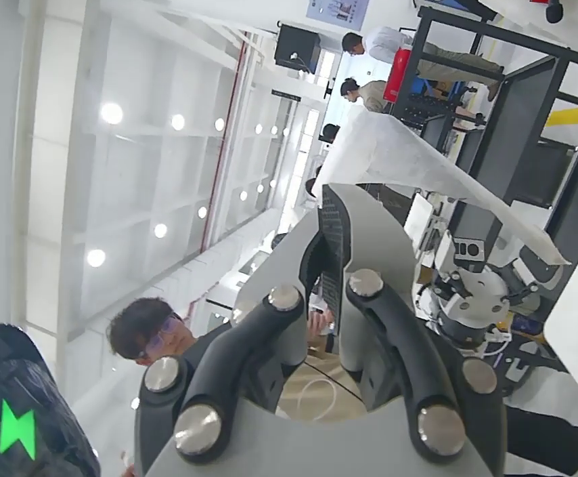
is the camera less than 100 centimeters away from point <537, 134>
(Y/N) Y
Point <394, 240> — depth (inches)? It's 3.8 inches away.
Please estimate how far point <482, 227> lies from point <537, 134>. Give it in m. It comes to 0.282 meters.
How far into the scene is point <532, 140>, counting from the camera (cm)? Looks like 67.9 centimeters.
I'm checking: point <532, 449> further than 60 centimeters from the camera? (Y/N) Y
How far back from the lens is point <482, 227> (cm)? It's 83.5 centimeters away.
